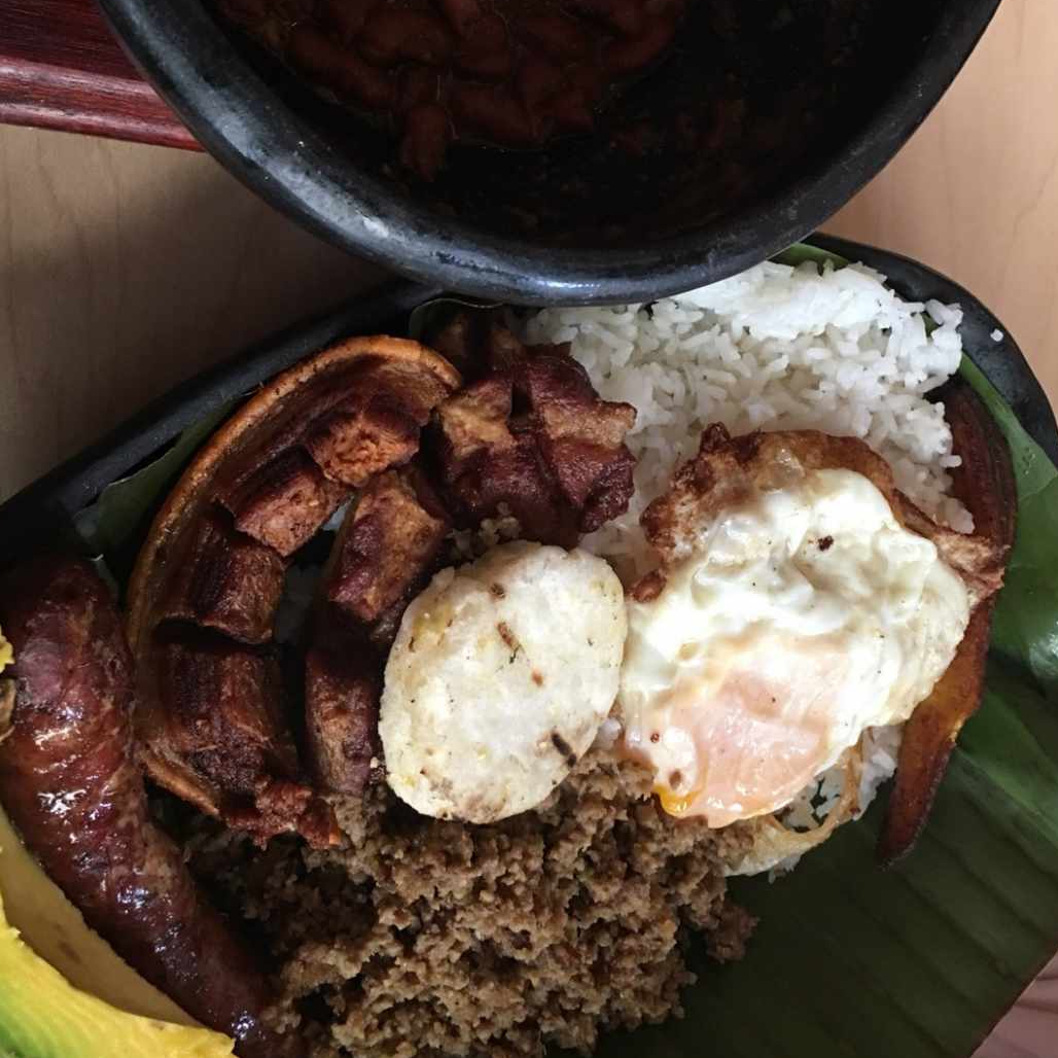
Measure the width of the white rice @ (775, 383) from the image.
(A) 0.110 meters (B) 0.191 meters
A
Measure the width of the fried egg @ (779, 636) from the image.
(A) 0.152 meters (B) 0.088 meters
B
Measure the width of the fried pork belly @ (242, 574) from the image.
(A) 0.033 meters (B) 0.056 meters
B
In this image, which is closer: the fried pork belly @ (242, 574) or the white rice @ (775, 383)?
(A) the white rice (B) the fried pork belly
B
